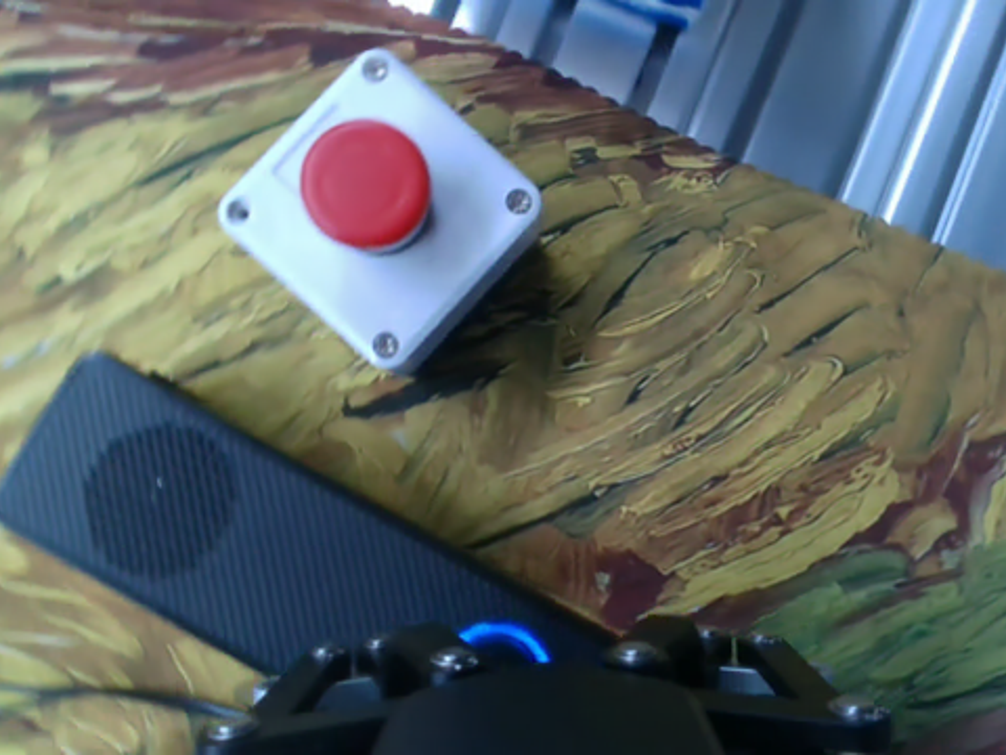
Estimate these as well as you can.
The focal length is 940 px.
Range to the speaker?
[a] 185.1 centimetres [b] 28.2 centimetres [c] 98.9 centimetres [d] 52.8 centimetres
-> b
What would you say the width of the red push button is?
[a] 1.9 centimetres [b] 3.3 centimetres
-> b
What is the depth value of the red push button?
[a] 12.0 centimetres [b] 24.6 centimetres [c] 50.7 centimetres
-> b
